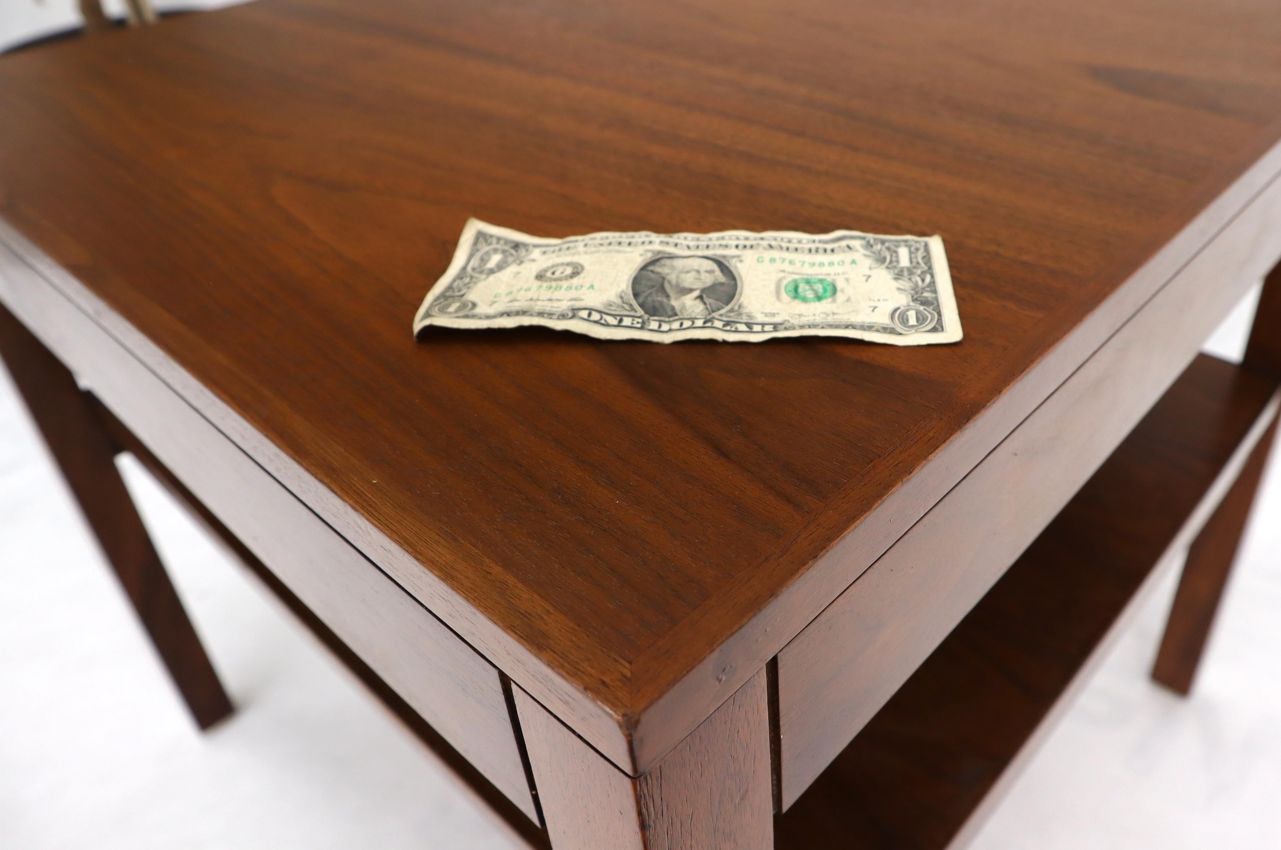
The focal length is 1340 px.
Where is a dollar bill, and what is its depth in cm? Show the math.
Location: (698, 285)
Edge pixels: (437, 281), (948, 288)
Apparent span = √((948 - 437)² + (288 - 281)²) = 511 px
Actual span ≈ 15.3 cm
Distance = focal length × actual span / apparent span = 1340 × 15.3 / 511 = 40.1 cm
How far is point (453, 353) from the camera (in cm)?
38.7
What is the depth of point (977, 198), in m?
0.442
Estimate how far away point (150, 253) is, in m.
0.458
